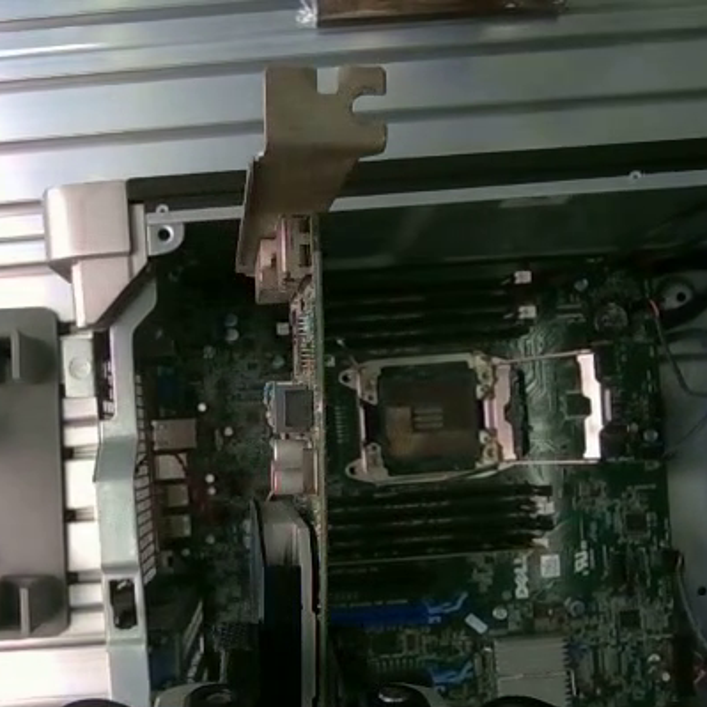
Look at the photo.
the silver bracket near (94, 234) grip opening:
4.1 cm
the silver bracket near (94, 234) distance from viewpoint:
27.5 cm
